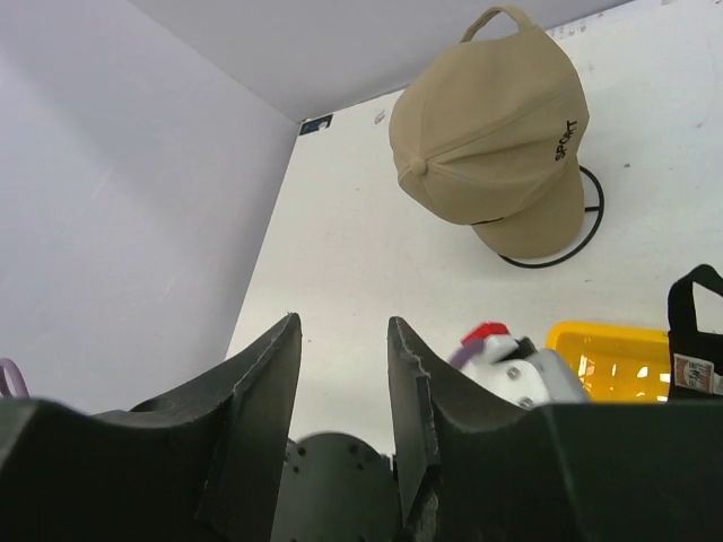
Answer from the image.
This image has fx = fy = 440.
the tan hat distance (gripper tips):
279 millimeters.
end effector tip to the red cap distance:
94 millimeters.
